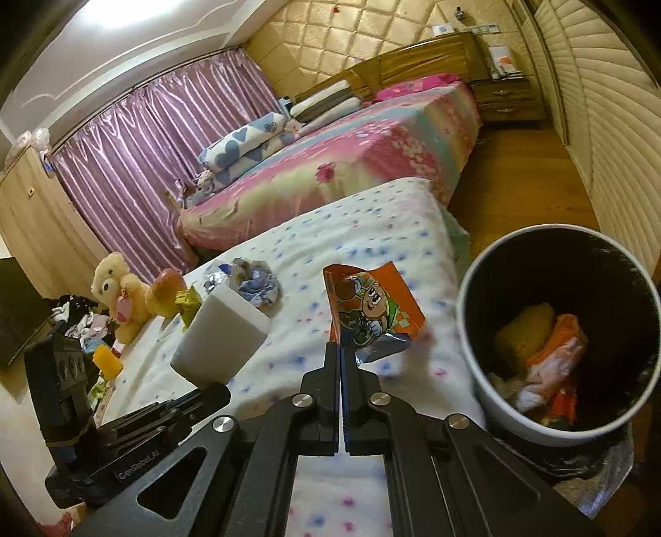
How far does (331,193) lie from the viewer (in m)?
0.598

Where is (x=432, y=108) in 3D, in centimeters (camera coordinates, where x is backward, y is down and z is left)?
(-82.4, -73.9, -40.8)

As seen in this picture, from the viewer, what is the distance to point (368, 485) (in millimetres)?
100

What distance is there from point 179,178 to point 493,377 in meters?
2.581

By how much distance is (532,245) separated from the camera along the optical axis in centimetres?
18.1

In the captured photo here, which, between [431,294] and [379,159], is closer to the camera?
[431,294]

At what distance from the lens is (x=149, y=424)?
10.9 centimetres

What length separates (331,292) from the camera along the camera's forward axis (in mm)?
139

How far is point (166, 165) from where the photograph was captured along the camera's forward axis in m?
1.784

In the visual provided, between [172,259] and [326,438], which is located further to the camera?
[172,259]

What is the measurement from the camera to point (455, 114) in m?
0.981

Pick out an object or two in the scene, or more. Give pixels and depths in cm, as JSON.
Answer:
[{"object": "orange snack wrapper", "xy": [372, 310], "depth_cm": 13.8}, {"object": "yellow sponge", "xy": [525, 331], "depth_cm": 19.7}, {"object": "teddy bear", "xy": [120, 289], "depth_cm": 41.7}, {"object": "sponge block", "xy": [223, 335], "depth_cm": 13.3}, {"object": "white trash bin", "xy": [471, 331], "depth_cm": 16.3}]

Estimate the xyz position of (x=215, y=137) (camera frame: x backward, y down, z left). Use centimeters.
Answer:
(-209.0, -150.8, 123.3)

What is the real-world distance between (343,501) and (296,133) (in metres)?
1.953

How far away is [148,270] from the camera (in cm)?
184.9

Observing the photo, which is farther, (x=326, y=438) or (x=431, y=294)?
(x=431, y=294)

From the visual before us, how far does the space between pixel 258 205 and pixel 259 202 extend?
0.040ft

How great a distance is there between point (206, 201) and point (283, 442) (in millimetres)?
1749
